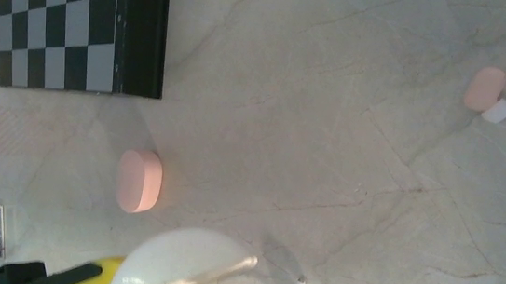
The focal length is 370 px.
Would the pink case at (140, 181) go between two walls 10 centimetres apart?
yep

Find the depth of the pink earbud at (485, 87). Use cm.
18.1 centimetres

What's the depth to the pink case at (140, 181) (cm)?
32.5 centimetres

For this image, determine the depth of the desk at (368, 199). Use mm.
230 millimetres

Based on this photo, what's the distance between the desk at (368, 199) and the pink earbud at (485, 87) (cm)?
8.6 centimetres

